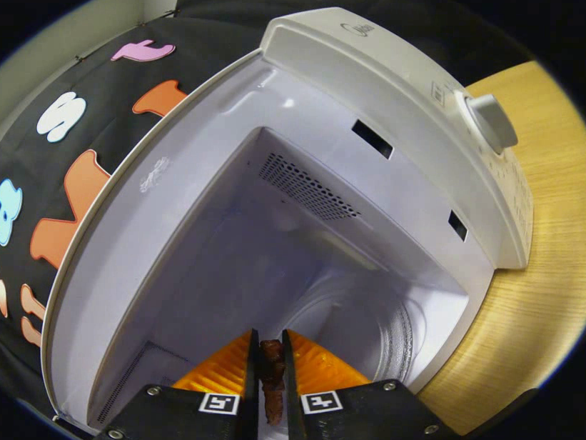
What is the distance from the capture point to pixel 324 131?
0.075 m

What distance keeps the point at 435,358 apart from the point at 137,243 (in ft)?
0.630

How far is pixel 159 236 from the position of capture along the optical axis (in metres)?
0.060

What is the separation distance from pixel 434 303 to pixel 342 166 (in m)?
0.137

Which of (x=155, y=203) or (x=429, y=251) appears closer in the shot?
(x=155, y=203)

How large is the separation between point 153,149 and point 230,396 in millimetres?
100

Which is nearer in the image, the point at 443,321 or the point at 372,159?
the point at 372,159

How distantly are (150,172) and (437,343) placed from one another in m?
0.197

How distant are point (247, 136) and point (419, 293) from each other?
16.7 cm

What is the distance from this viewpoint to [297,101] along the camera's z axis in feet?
0.236

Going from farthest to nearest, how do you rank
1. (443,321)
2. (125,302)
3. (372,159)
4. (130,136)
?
(130,136) > (443,321) > (372,159) > (125,302)

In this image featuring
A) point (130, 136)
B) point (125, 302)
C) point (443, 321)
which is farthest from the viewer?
point (130, 136)

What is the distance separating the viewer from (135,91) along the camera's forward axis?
48.6cm

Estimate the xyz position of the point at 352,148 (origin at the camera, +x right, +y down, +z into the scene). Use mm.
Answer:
(22, -30, 78)

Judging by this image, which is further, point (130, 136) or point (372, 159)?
point (130, 136)

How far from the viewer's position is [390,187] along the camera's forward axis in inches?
3.27

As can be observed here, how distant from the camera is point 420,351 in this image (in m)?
0.124

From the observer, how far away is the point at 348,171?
7.8cm

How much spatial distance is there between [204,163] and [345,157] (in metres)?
0.048

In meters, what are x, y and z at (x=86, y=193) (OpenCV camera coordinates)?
(-0.529, -0.090, 0.412)

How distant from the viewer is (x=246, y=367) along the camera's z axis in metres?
0.085

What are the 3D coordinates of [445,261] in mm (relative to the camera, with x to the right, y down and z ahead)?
(78, 22, 95)

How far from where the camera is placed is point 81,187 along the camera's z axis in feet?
1.335
